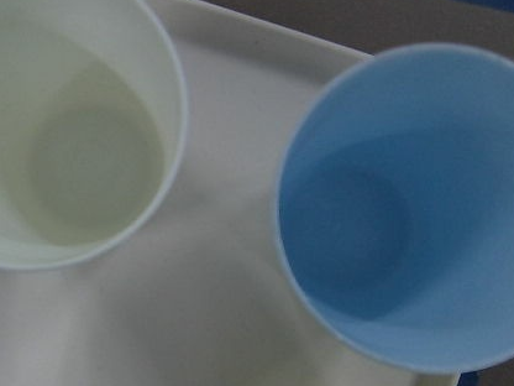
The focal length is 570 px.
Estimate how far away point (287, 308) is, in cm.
21.2
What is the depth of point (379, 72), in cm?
13.8
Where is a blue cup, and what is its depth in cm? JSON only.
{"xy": [425, 201], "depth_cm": 19.4}
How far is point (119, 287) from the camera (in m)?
0.22
